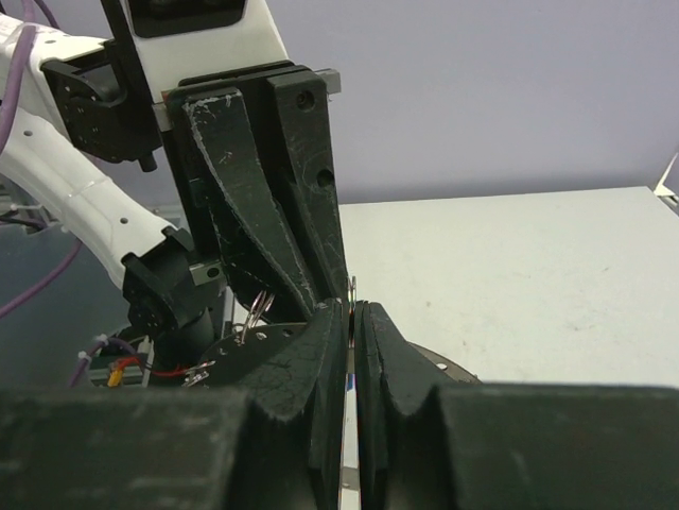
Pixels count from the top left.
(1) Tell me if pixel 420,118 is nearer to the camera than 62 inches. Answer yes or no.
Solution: Yes.
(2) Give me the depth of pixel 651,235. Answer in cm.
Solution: Estimated at 68.7 centimeters.
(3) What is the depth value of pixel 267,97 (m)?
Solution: Its depth is about 0.182 meters.
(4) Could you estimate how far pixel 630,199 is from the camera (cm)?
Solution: Around 76.0 centimeters.
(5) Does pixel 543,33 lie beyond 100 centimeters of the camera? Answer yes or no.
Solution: No.
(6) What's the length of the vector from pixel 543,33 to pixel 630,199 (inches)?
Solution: The distance is about 13.2 inches.
